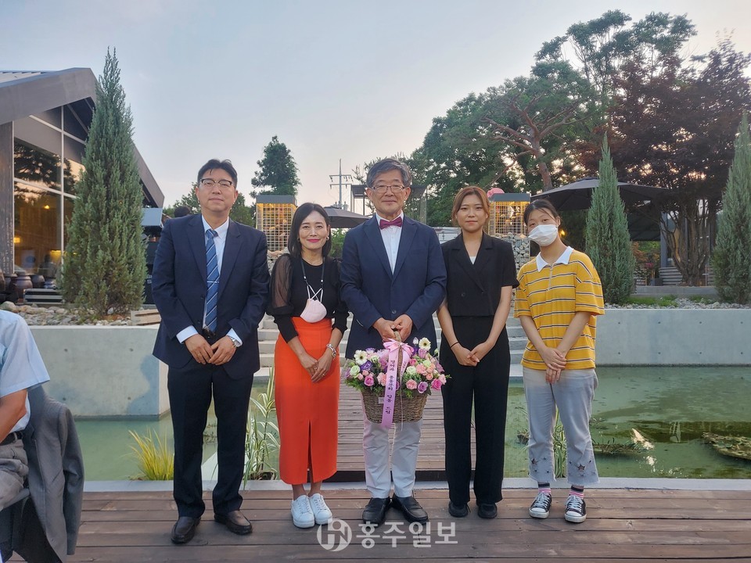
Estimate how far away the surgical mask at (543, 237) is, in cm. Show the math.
Edge pixels: (528, 236), (558, 236)
Real span: about 14.8 cm
Span in the image = 558 - 528 = 30 px
Focal length: about 560 px
Depth = focal length * real span / span in the image = 560 * 14.8 / 30 = 276.3 cm
